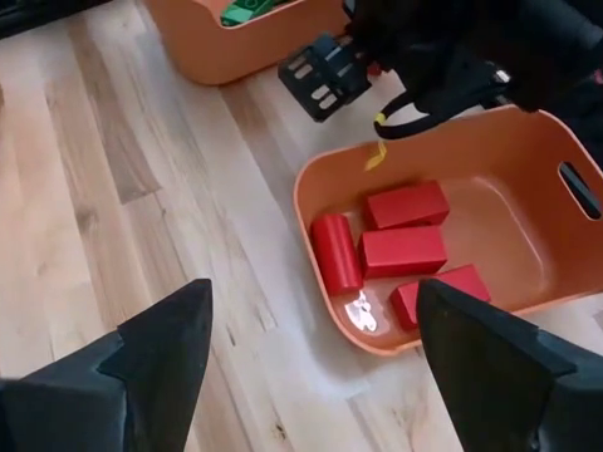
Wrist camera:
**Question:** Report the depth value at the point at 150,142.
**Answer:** 39.9 cm

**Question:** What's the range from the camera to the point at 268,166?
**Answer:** 38.5 cm

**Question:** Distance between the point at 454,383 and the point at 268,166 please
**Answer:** 31.7 cm

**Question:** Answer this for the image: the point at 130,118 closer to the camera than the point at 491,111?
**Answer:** No

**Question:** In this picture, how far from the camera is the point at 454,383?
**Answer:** 8.8 cm

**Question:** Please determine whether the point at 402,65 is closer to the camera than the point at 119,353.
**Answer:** No

